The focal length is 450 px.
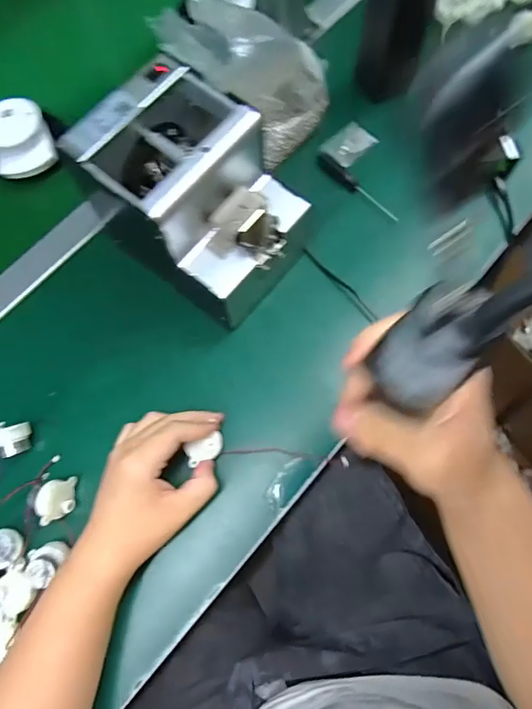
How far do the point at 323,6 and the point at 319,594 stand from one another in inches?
28.33

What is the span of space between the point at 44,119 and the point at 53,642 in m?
0.51

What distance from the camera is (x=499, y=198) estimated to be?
484mm

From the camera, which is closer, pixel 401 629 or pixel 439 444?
pixel 439 444

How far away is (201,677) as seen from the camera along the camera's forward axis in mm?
493

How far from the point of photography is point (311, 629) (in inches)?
20.25

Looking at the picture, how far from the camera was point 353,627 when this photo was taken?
0.49m

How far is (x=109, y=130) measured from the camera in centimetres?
35.3

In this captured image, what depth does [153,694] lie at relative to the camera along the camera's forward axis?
1.594 ft

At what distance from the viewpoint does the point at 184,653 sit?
19.77 inches

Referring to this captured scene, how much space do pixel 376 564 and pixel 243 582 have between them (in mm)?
162

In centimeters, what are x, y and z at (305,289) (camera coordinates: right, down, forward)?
(4.0, -6.7, 46.3)

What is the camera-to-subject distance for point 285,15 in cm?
49.5

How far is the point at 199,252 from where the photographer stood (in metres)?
0.39

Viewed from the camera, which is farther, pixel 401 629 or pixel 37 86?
pixel 37 86

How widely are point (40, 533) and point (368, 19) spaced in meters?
0.59

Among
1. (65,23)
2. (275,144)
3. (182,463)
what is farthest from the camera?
(65,23)

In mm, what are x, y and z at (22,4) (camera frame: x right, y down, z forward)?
(-388, -559, 719)

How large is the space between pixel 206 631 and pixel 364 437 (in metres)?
0.40

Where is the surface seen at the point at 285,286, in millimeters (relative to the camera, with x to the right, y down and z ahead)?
(20, -70, 462)

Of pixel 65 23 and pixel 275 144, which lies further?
pixel 65 23

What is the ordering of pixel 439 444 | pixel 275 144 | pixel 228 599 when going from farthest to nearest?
1. pixel 228 599
2. pixel 275 144
3. pixel 439 444

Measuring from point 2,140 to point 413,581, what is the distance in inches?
26.29
